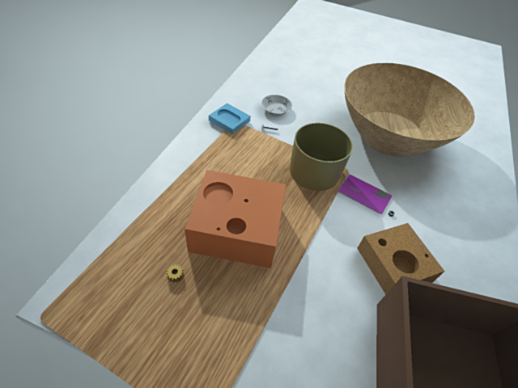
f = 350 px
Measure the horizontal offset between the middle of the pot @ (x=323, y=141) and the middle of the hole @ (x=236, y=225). 22.5 cm.
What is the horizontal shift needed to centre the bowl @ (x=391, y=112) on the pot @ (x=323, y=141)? 21.6 cm.
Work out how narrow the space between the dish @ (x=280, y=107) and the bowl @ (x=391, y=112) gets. 11.7 cm.
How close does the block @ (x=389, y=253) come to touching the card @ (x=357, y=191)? 4.5 cm.
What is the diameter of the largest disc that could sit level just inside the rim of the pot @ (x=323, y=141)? 9.7 cm.
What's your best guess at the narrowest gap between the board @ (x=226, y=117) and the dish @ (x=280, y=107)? 4.1 cm.
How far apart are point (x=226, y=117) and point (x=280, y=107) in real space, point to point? 13.1 cm.
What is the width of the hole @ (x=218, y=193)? 4.5 cm.
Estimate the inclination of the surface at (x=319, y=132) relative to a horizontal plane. 89°.
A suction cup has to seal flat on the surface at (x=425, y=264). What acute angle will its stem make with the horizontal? 90°.
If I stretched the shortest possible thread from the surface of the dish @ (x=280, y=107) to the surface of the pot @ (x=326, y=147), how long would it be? 11.5 cm.
